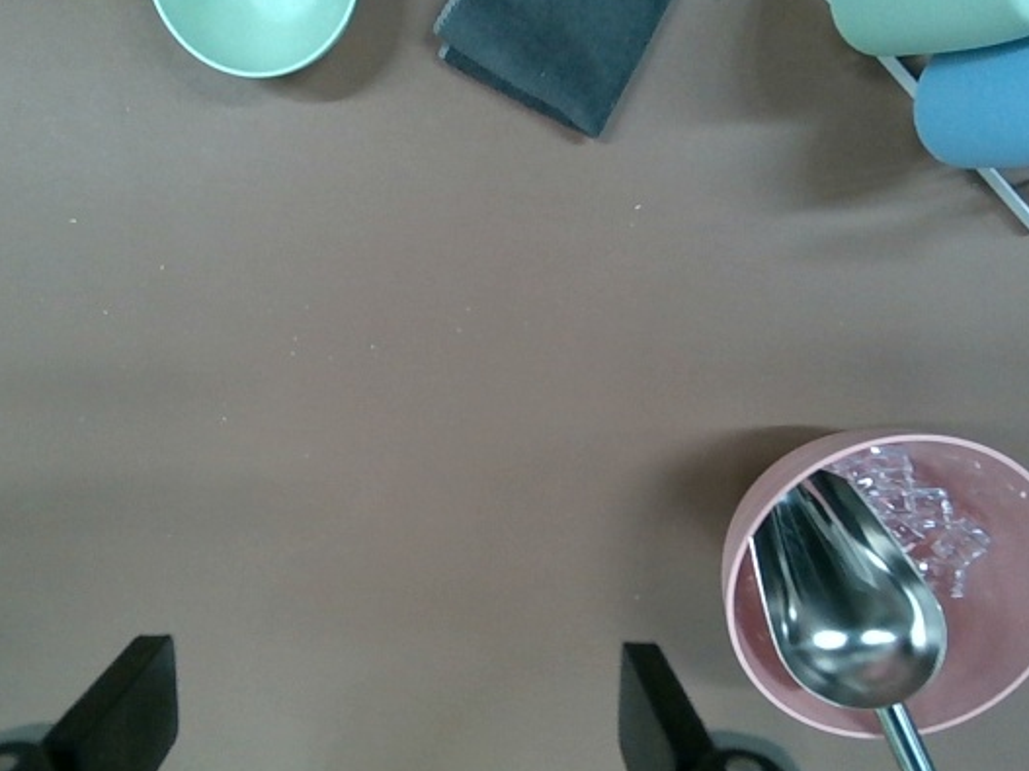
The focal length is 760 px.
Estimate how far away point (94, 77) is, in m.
0.477
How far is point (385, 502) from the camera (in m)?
0.539
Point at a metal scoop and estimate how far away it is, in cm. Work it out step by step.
Pixel: (844, 608)
Endpoints: (803, 684), (928, 590)
Span in pixels = sqrt((928 - 803)^2 + (684 - 590)^2) = 156 px
Real span: about 9.4 cm
Distance = focal length * real span / span in pixels = 760 * 9.4 / 156 = 45.8 cm
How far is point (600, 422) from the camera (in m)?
0.517
